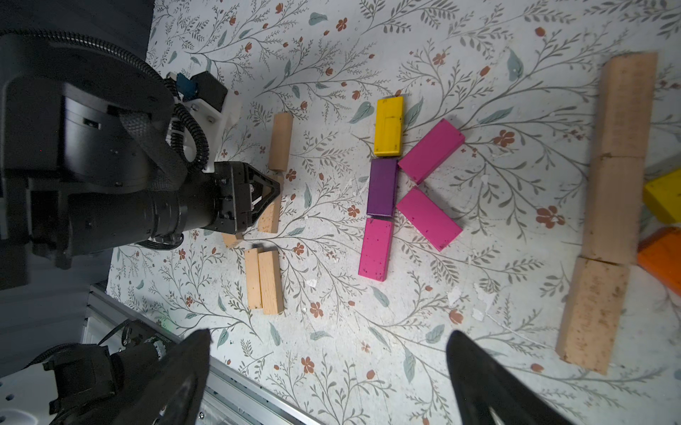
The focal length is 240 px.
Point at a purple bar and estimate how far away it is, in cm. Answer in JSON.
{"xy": [384, 165], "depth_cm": 26.3}
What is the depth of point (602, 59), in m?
0.202
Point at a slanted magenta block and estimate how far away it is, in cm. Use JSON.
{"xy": [429, 219], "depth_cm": 23.7}
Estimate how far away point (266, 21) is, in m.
0.390
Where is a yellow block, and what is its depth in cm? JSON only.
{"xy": [388, 108], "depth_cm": 26.7}
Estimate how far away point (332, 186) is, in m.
0.305
